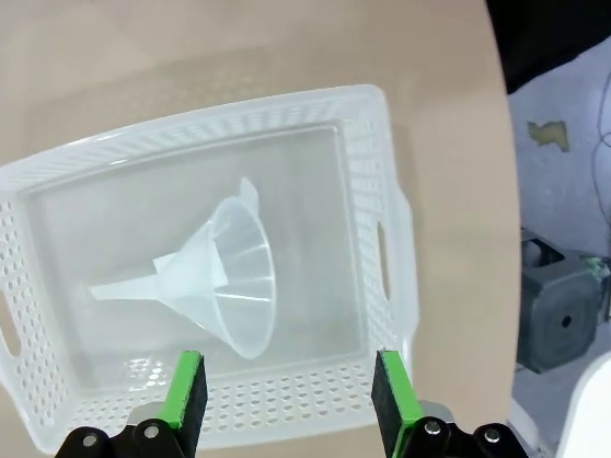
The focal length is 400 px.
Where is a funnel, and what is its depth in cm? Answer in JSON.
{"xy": [218, 279], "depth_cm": 30.0}
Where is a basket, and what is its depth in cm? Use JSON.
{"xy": [382, 219], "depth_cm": 23.5}
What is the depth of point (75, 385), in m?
0.318
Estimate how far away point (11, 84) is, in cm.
25.3
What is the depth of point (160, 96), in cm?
26.4
